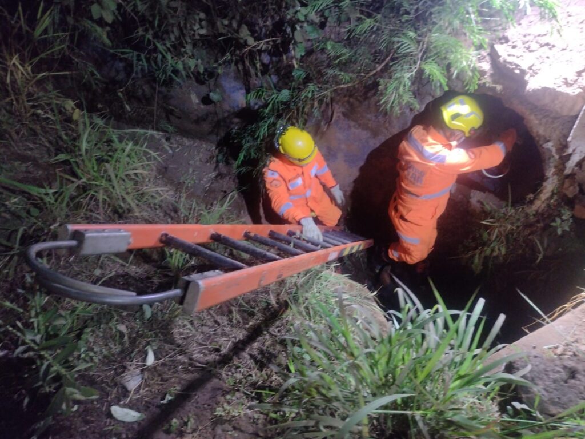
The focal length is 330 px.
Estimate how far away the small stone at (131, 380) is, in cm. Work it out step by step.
Edges: (123, 386), (140, 371)
Actual span ≈ 11.4 cm
Span in the image = √((140 − 123)² + (386 − 371)²) = 23 px
Distance from the camera = focal length × actual span / span in the image = 330 × 11.4 / 23 = 163.6 cm
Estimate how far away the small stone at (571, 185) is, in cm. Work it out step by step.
Edges: (570, 176), (570, 198)
Actual span ≈ 18.5 cm
Span in the image = 198 − 176 = 22 px
Distance from the camera = focal length × actual span / span in the image = 330 × 18.5 / 22 = 277.5 cm
